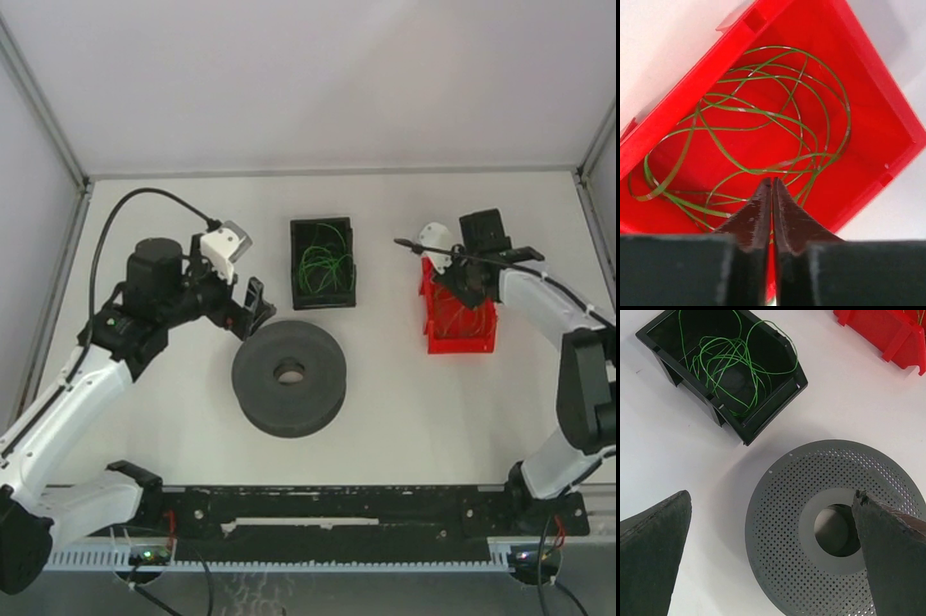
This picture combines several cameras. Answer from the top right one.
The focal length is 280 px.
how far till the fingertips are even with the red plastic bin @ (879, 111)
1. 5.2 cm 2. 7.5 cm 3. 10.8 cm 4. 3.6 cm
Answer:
4
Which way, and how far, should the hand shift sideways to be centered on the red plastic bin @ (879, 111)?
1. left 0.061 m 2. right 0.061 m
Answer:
2
